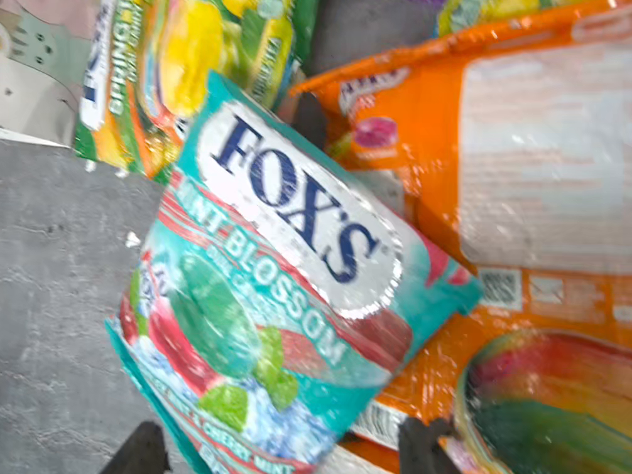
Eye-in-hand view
Would pushing the orange glossy packet seen at (522, 130) toward the teal packet seen at (288, 295) send it rightward in this image?
(A) yes (B) no
(B)
For someone facing the lens head-on, which arm, right or left, would have to reach across their body to touch the orange glossy packet seen at (522, 130)?
(A) left (B) right
(B)
Which has less clearance from the photo's top edge, the teal packet seen at (288, 295) or the orange glossy packet seen at (522, 130)?
(A) the teal packet (B) the orange glossy packet
(B)
When handing tools across in bottom-to-top image order, which of the orange glossy packet seen at (522, 130) or the teal packet seen at (288, 295) passes over first?
(A) the teal packet (B) the orange glossy packet
(A)
